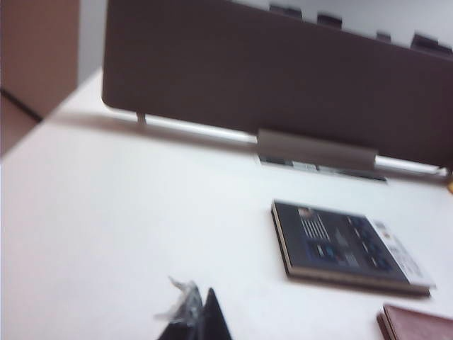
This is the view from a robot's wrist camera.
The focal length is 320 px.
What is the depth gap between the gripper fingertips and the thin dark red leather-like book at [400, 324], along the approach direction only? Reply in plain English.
The forward distance from the fingertips along the tool axis to the thin dark red leather-like book at [400, 324] is 21.1 centimeters.
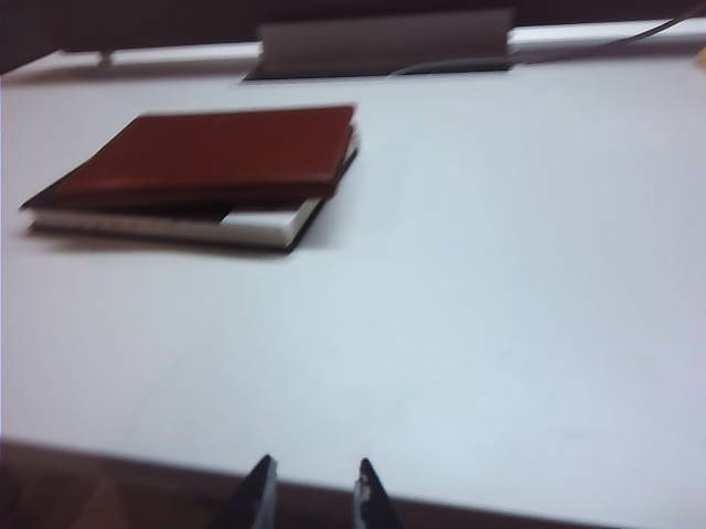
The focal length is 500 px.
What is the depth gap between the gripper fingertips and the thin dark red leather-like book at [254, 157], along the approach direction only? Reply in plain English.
The forward distance from the fingertips along the tool axis to the thin dark red leather-like book at [254, 157] is 31.7 centimeters.
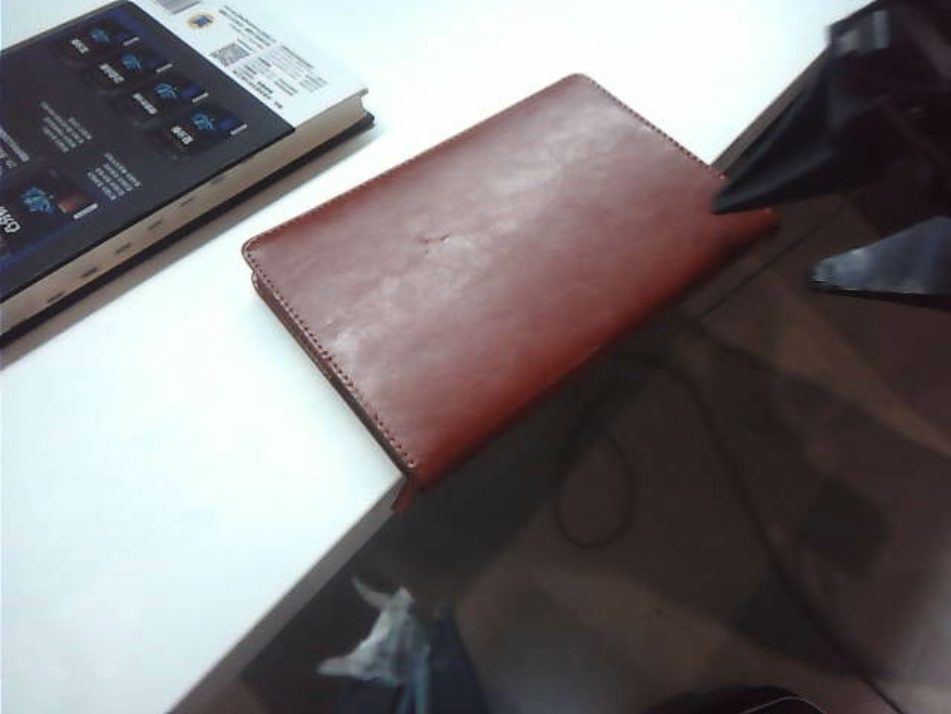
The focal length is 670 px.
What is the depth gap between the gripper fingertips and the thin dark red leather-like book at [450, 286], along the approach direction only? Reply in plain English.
The forward distance from the fingertips along the tool axis to the thin dark red leather-like book at [450, 286] is 21.7 centimeters.
